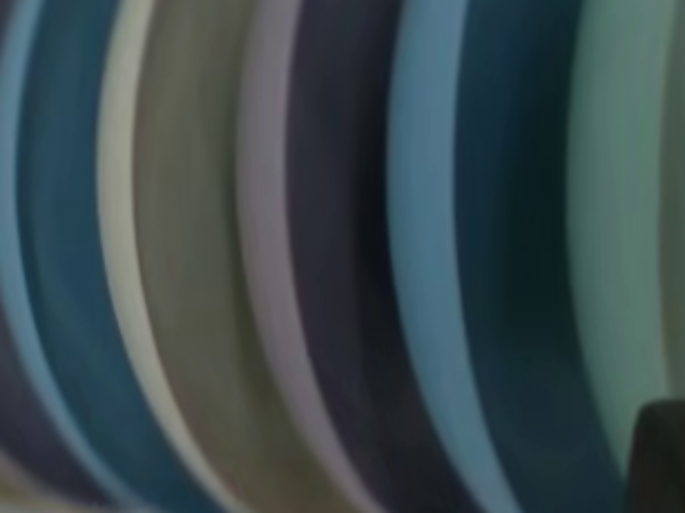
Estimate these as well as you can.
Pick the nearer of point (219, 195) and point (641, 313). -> Point (641, 313), it seems.
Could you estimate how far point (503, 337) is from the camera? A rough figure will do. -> I'd estimate 278 millimeters.
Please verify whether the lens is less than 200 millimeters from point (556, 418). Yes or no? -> no
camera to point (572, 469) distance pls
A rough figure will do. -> Maybe 292 millimeters.
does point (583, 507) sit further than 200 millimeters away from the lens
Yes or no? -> yes
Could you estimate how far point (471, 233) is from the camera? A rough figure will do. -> 267 millimeters or so.
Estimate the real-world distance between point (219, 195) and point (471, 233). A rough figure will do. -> That's roughly 72 millimeters.
